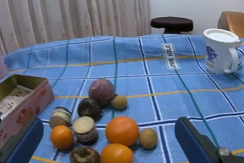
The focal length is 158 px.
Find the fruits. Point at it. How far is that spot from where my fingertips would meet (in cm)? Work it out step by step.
Where the fingertips would meet: pixel (109, 117), depth ≈ 12.9 cm
Fruits: pixel (122, 134), depth ≈ 19.2 cm
Forward = object depth - fingertip depth = 19.2 - 12.9 = 6.3 cm
Right of the fingertips ≈ 1.7 cm
Down from the fingertips ≈ 4.1 cm
Straight-line distance = √(forward² + right² + down²) = √(6.3² + 1.7² + 4.1²) = 7.7 cm
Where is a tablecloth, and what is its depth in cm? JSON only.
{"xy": [242, 103], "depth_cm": 21.9}
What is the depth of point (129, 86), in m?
0.338
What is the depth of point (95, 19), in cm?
160.6
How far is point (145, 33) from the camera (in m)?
2.501
